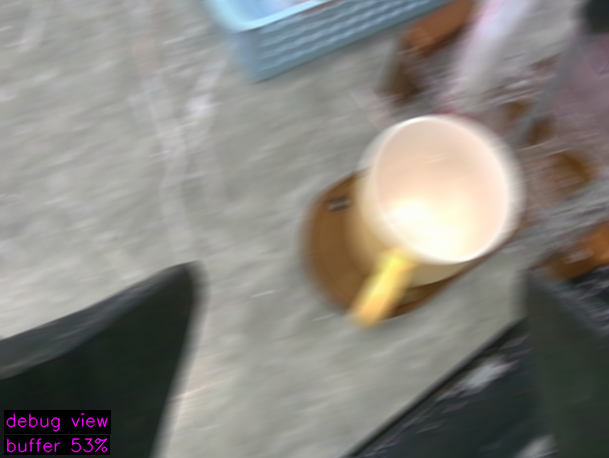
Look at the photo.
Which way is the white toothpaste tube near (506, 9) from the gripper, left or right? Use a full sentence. Relative to the end effector, the white toothpaste tube near (506, 9) falls on the right.
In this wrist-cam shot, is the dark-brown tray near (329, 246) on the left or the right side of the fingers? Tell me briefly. The dark-brown tray near (329, 246) lies to the gripper's left.
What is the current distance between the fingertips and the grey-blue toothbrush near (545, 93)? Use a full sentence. From the fingertips, the distance to the grey-blue toothbrush near (545, 93) comes to 0.231 m.
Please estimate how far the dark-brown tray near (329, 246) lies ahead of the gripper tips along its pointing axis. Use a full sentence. The dark-brown tray near (329, 246) lies ahead of the gripper tips, along the gripper axis, by 0.135 m.
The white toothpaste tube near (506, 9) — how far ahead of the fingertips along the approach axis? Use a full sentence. The forward offset of the white toothpaste tube near (506, 9) from the gripper's fingertips along the approach axis is 0.195 m.
